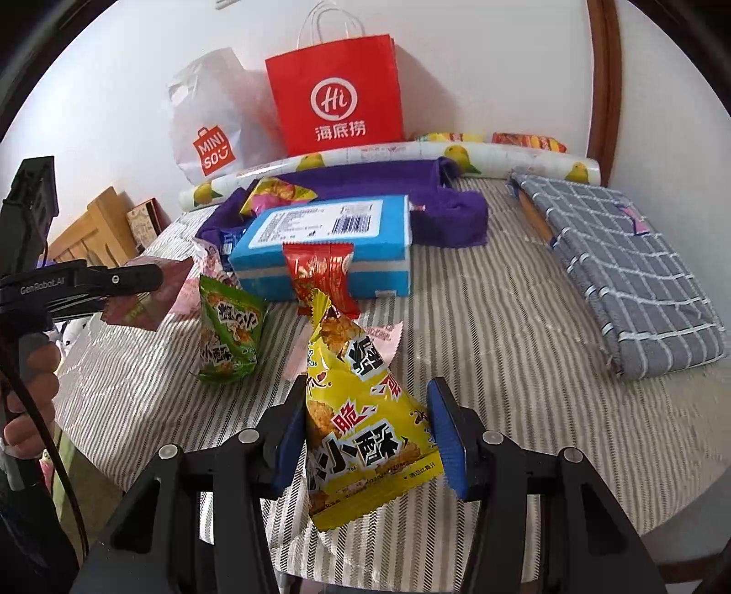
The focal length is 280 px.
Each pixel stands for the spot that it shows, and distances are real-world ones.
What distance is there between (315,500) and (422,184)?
42.4cm

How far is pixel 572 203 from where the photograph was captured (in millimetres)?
286

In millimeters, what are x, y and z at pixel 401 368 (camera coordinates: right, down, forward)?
(20, 40, 191)

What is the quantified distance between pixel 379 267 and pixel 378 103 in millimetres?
372

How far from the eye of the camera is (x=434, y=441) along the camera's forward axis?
0.09 m

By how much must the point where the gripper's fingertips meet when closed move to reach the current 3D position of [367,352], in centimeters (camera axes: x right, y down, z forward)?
(-0.3, -2.2, -2.8)

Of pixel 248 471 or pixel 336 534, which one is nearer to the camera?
pixel 248 471

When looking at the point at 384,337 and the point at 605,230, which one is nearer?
the point at 384,337

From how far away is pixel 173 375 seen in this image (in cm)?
20.6

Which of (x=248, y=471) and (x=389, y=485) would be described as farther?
(x=389, y=485)

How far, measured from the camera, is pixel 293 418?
8.5cm

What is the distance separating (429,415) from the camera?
0.10m

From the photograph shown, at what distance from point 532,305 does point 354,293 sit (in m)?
0.16

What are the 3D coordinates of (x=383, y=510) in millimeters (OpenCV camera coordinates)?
(7, 111, 128)

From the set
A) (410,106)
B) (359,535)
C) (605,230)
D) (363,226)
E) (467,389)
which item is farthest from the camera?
(410,106)

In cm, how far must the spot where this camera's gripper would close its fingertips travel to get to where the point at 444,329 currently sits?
10.0

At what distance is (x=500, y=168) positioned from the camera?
402 millimetres

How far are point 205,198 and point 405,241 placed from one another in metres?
0.50

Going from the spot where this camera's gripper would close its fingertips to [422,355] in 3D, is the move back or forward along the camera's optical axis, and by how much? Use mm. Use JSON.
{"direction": "forward", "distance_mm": 67}

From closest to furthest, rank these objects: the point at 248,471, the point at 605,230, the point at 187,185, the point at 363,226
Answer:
1. the point at 248,471
2. the point at 363,226
3. the point at 605,230
4. the point at 187,185

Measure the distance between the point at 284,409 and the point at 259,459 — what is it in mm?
23

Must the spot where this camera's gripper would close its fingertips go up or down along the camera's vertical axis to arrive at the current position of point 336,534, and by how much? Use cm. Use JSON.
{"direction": "down", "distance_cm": 8.7}

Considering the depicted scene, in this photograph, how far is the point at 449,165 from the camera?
15.45 inches

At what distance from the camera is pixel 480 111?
45.9 centimetres

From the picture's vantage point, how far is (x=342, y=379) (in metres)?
0.09

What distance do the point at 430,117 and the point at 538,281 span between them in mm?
463

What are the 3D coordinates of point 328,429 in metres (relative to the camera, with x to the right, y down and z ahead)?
(-0.015, 0.040, 0.089)
